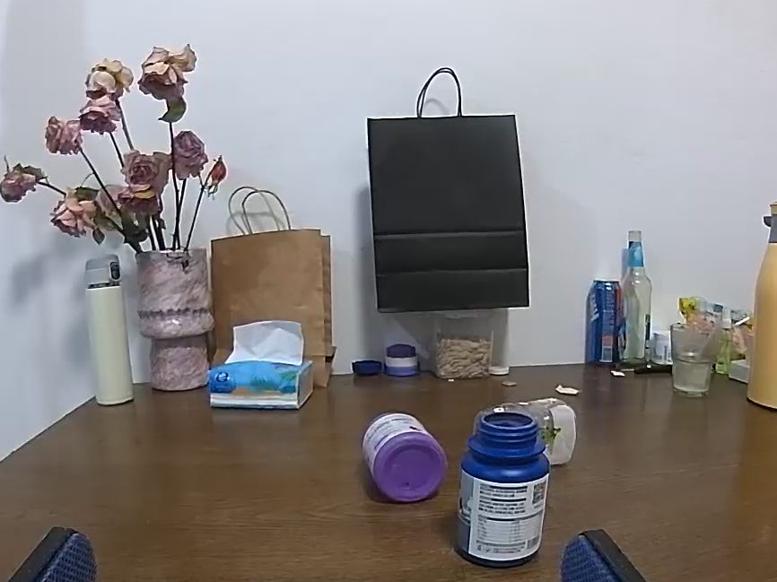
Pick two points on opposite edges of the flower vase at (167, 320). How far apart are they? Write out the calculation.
Real size ~ 12.6 cm
Opposite edges: (139, 321), (212, 319)
Size in pixels = sqrt((212 - 139)**2 + (321 - 319)**2) = 73 px
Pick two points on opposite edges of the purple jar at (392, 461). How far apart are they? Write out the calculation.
Real size ~ 6.1 cm
Opposite edges: (370, 473), (435, 440)
Size in pixels = sqrt((435 - 370)**2 + (473 - 440)**2) = 73 px
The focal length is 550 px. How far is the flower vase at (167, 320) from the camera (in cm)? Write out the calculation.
Distance = focal length * real size / size in pixels = 550 * 12.6 / 73 = 94.9 cm
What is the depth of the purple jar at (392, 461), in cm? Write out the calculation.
Distance = focal length * real size / size in pixels = 550 * 6.1 / 73 = 46.0 cm
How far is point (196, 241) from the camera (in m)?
0.983
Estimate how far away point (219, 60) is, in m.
0.913
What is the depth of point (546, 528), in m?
0.406
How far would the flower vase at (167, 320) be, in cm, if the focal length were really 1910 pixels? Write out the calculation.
Distance = focal length * real size / size in pixels = 1910 * 12.6 / 73 = 329.7 cm
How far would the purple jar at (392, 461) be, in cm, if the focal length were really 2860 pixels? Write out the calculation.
Distance = focal length * real size / size in pixels = 2860 * 6.1 / 73 = 239.0 cm
